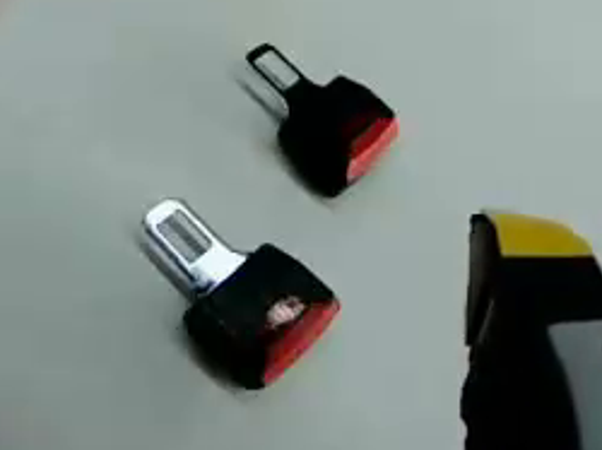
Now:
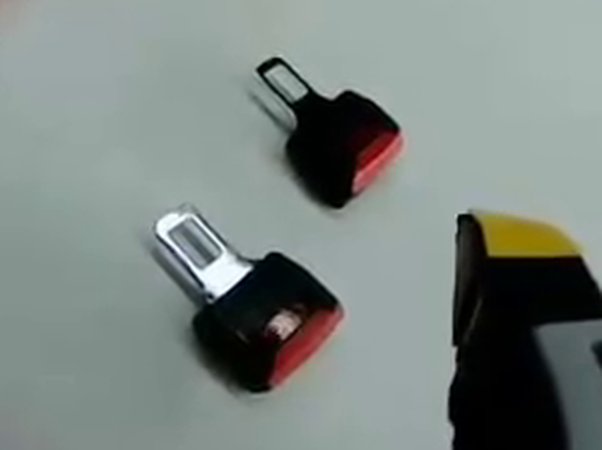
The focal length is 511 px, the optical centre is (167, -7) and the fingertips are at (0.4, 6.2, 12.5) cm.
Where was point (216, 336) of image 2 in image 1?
[207, 331]
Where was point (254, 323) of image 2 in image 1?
[246, 318]
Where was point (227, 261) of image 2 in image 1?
[218, 253]
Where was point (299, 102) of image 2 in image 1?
[291, 89]
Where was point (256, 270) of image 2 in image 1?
[248, 263]
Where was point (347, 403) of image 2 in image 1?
[346, 399]
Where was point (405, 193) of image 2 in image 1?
[402, 181]
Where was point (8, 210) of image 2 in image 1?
out of view
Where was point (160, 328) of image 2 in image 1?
[151, 323]
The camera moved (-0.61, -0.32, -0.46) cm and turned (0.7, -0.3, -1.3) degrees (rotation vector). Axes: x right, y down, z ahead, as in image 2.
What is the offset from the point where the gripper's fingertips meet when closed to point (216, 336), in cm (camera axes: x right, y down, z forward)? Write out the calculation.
Same point in image 1: (207, 331)
Lens distortion: too large to triangulate
Depth ≈ 16.7 cm
Right of the camera ≈ 1.9 cm
Down from the camera ≈ 13.4 cm
From the fingertips = (right, down, depth) - fingertips = (1.9, 13.4, 16.7) - (0.4, 6.2, 12.5) = (1.5, 7.2, 4.2) cm
Would closing now pinch that exact spot? no
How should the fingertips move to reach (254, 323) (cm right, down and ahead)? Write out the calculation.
Same point in image 1: (246, 318)
Lens distortion: too large to triangulate
Depth ≈ 16.3 cm
Right of the camera ≈ 3.3 cm
Down from the camera ≈ 12.6 cm
From the fingertips = (right, down, depth) - fingertips = (3.3, 12.6, 16.3) - (0.4, 6.2, 12.5) = (2.9, 6.4, 3.8) cm
Would closing now pinch that exact spot? no
